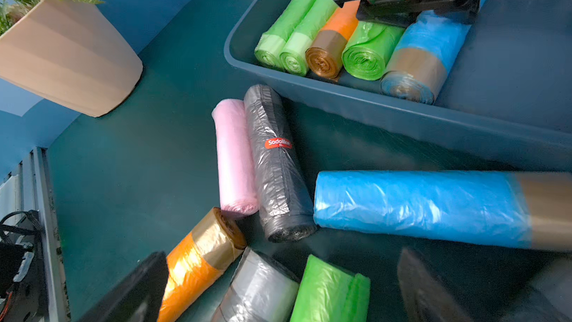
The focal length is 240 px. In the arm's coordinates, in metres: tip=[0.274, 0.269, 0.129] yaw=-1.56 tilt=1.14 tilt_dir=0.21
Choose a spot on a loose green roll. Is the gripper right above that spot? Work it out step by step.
Loose green roll: pixel (326, 306)
Going straight down, the gripper lands at: (326, 292)
Gap right in the image ≈ -0.001 m
Gap up in the image ≈ -0.007 m
Image right, in the arm's axes = (cos(yaw), sin(yaw)) = (cos(-1.56), sin(-1.56)) = (0.011, -1.000)
Image up, in the arm's axes = (-sin(yaw), cos(yaw)) = (1.000, 0.011)
Move = gap right × image right + gap up × image up = -0.001 × (0.011, -1.000) + (-0.007) × (1.000, 0.011) = (-0.007, 0.001) m
New position = tip + move = (0.274, 0.269) + (-0.007, 0.001) = (0.267, 0.270) m
Length of the move = √((-0.007)² + 0.001²) = 0.007 m
Lined up (within 0.02 m)? 0.007 < 0.02, so yes
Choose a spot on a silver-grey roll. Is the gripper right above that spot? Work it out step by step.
Silver-grey roll: pixel (253, 303)
Going straight down, the gripper lands at: (326, 292)
Gap right in the image ≈ -0.052 m
Gap up in the image ≈ -0.004 m
Image right, in the arm's axes = (cos(yaw), sin(yaw)) = (cos(-1.56), sin(-1.56)) = (0.011, -1.000)
Image up, in the arm's axes = (-sin(yaw), cos(yaw)) = (1.000, 0.011)
Move = gap right × image right + gap up × image up = -0.052 × (0.011, -1.000) + (-0.004) × (1.000, 0.011) = (-0.005, 0.052) m
New position = tip + move = (0.274, 0.269) + (-0.005, 0.052) = (0.269, 0.321) m
Length of the move = √((-0.005)² + 0.052²) = 0.052 m
Lined up (within 0.02 m)? 0.052 ≥ 0.02, so no
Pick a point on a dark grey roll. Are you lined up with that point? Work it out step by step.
Dark grey roll: pixel (277, 160)
Going straight down, the gripper lands at: (326, 292)
Gap right in the image ≈ -0.032 m
Gap up in the image ≈ 0.096 m
Image right, in the arm's axes = (cos(yaw), sin(yaw)) = (cos(-1.56), sin(-1.56)) = (0.011, -1.000)
Image up, in the arm's axes = (-sin(yaw), cos(yaw)) = (1.000, 0.011)
Move = gap right × image right + gap up × image up = -0.032 × (0.011, -1.000) + 0.096 × (1.000, 0.011) = (0.096, 0.033) m
New position = tip + move = (0.274, 0.269) + (0.096, 0.033) = (0.370, 0.302) m
Length of the move = √(0.096² + 0.033²) = 0.102 m
Lined up (within 0.02 m)? 0.102 ≥ 0.02, so no
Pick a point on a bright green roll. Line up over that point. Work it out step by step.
Bright green roll: pixel (369, 49)
Going straight down, the gripper lands at: (326, 292)
Gap right in the image ≈ 0.069 m
Gap up in the image ≈ 0.181 m
Image right, in the arm's axes = (cos(yaw), sin(yaw)) = (cos(-1.56), sin(-1.56)) = (0.011, -1.000)
Image up, in the arm's axes = (-sin(yaw), cos(yaw)) = (1.000, 0.011)
Move = gap right × image right + gap up × image up = 0.069 × (0.011, -1.000) + 0.181 × (1.000, 0.011) = (0.182, -0.067) m
New position = tip + move = (0.274, 0.269) + (0.182, -0.067) = (0.456, 0.202) m
Length of the move = √(0.182² + (-0.067)²) = 0.194 m
Lined up to begin with (within 0.02 m)? 0.194 ≥ 0.02, so no
